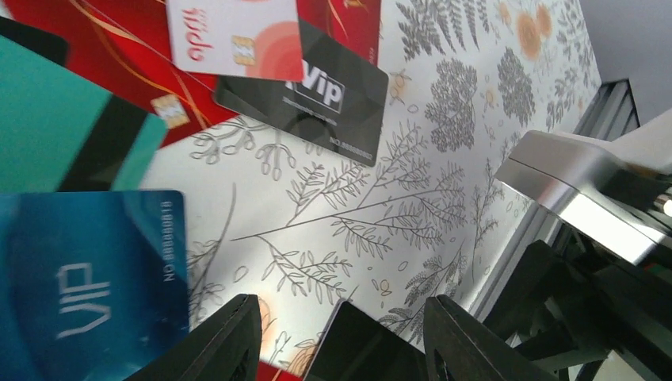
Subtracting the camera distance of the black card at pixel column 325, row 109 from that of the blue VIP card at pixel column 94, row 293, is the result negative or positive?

Negative.

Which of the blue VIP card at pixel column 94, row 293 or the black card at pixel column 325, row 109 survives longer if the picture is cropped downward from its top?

The blue VIP card.

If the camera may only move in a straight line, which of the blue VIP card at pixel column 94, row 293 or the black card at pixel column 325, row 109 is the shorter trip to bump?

The blue VIP card.

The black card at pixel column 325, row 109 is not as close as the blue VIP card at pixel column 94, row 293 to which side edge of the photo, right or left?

Left.

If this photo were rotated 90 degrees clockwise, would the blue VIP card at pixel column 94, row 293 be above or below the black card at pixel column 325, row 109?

Above.

